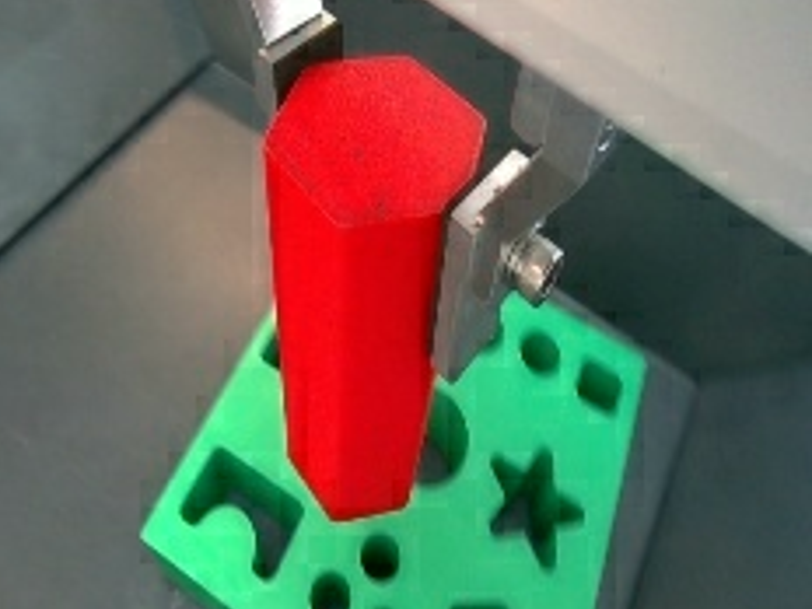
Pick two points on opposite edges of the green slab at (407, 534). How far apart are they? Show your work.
Actual span ≈ 24.1 cm
Edges: (172, 483), (600, 576)
Span in the image = √((600 − 172)² + (576 − 483)²) = 438 px
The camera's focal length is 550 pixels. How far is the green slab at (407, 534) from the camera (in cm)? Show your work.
Depth = focal length × actual span ÷ span in the image = 550 × 24.1 ÷ 438 = 30.3 cm
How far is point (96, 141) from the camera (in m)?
0.482
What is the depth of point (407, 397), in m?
0.159
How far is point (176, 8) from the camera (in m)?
0.527
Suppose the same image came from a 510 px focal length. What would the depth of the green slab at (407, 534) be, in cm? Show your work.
Depth = focal length × actual span ÷ span in the image = 510 × 24.1 ÷ 438 = 28.1 cm
